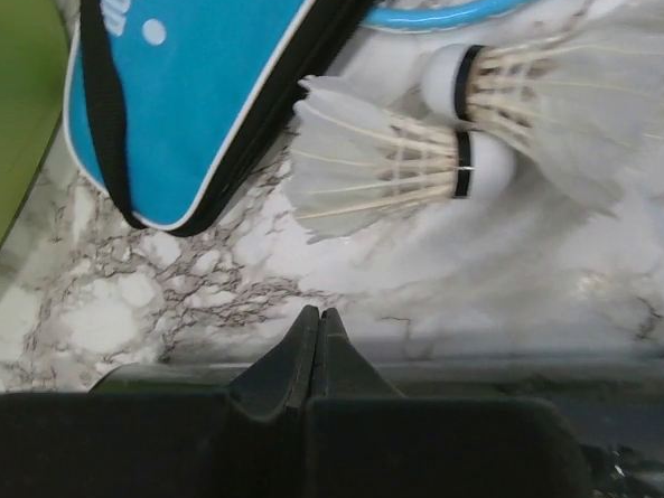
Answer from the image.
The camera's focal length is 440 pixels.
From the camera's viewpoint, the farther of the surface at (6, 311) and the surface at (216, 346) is the surface at (6, 311).
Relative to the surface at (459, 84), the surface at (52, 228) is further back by 15.9 cm.
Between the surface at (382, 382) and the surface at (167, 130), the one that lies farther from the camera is the surface at (167, 130).
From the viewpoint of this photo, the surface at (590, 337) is 18.2 cm away.
